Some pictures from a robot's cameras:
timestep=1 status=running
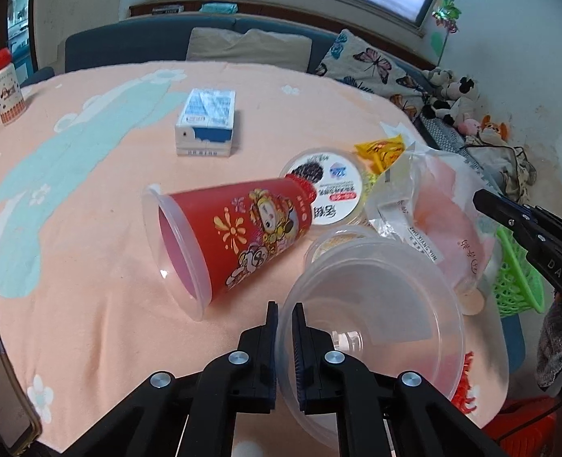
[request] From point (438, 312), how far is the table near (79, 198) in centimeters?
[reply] 32.5 cm.
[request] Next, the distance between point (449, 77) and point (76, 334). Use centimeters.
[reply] 173.7 cm.
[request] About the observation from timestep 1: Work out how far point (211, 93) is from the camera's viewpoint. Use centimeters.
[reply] 29.1 cm.
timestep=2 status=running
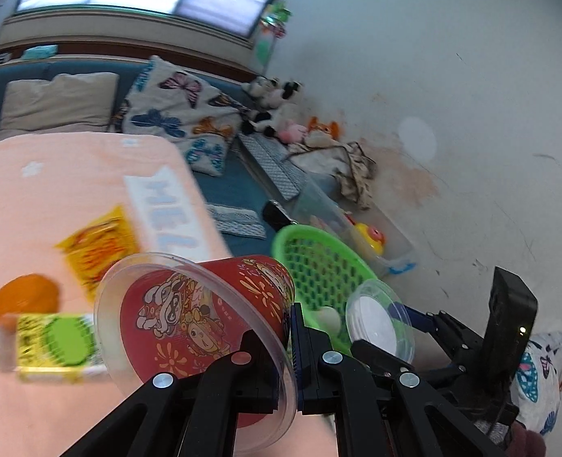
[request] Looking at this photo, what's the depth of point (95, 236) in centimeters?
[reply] 20.3 cm.
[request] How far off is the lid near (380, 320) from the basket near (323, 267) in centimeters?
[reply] 27.5 cm.
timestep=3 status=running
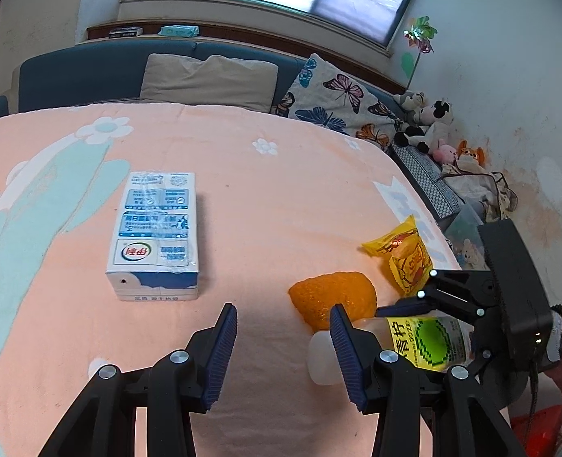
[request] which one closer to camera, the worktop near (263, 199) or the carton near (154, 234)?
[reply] The carton.
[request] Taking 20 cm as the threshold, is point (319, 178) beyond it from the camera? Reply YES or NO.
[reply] YES.
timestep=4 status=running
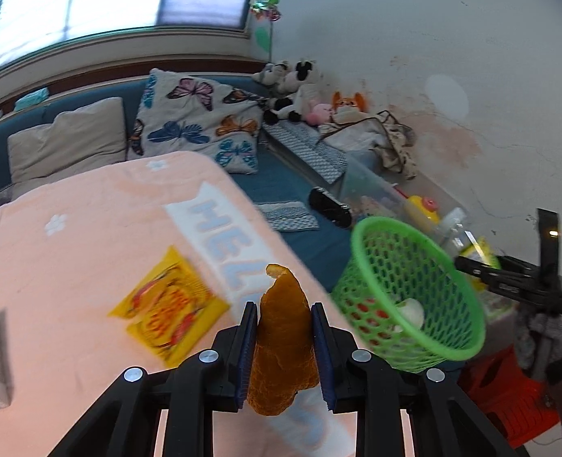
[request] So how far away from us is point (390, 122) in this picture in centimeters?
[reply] 87.7 cm.
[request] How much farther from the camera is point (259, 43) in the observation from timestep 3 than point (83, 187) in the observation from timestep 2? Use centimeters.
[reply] 79.6 cm.
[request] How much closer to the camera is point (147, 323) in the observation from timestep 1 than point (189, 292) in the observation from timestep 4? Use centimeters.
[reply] 5.8 cm.
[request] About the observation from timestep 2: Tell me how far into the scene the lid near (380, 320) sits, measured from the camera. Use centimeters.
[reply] 22.6 cm.
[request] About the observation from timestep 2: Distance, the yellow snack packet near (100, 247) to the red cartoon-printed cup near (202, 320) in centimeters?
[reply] 16.6 cm.
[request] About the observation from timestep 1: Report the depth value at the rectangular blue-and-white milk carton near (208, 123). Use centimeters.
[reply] 24.7 cm.
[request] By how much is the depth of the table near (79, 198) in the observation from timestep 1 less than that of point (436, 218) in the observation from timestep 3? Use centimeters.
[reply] 72.4 cm.
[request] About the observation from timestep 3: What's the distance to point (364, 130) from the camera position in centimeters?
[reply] 108.9 cm.
